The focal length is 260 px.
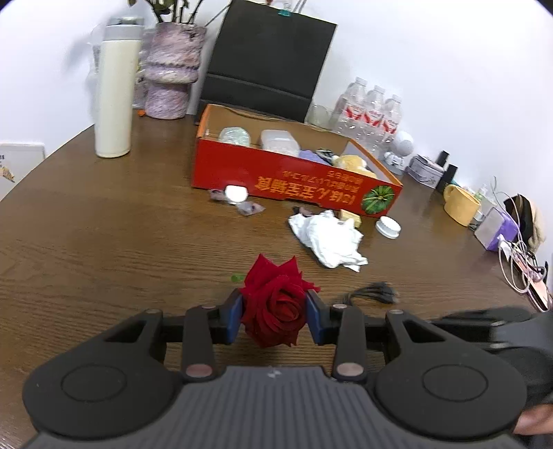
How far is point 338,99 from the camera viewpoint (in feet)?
2.117

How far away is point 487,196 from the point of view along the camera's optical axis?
675 mm

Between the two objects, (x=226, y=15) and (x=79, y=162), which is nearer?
(x=79, y=162)

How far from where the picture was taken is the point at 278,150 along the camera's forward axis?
0.457 metres

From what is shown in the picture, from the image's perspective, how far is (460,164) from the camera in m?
0.800

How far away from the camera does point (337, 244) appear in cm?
27.8

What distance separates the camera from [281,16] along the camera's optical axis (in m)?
0.421

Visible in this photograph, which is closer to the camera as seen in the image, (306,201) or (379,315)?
(379,315)

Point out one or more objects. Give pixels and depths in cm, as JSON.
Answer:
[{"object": "vase", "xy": [171, 65], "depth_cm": 43.9}]

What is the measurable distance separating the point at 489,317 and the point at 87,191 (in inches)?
17.98

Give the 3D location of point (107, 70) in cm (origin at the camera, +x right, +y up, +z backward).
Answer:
(-23.3, 22.3, -24.8)

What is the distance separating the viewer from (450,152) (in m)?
0.766

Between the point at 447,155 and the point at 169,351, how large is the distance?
0.979 meters

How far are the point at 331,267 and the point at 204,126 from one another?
257mm

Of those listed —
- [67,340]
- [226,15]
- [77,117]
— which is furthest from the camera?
[77,117]

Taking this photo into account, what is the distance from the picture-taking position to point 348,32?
0.517 m

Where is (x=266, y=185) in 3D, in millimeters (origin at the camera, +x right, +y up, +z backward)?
(-13, 62, -344)

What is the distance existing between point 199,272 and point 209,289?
2.1 centimetres
